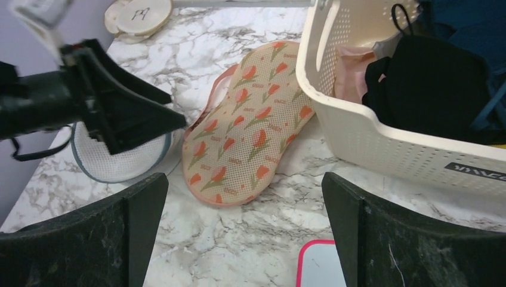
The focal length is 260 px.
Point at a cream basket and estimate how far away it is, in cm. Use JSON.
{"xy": [438, 161], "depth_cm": 26.3}
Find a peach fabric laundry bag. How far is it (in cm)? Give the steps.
Pixel: (241, 134)
Opposite edges: (200, 200), (298, 45)
Apparent size = √((298 - 200)² + (200 - 45)²) = 183 px
Real size ≈ 31.2 cm
Depth = focal length · real size / apparent size = 260 · 31.2 / 183 = 44.3 cm
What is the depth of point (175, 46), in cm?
63.0
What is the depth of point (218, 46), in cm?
58.1
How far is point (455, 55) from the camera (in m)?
0.284
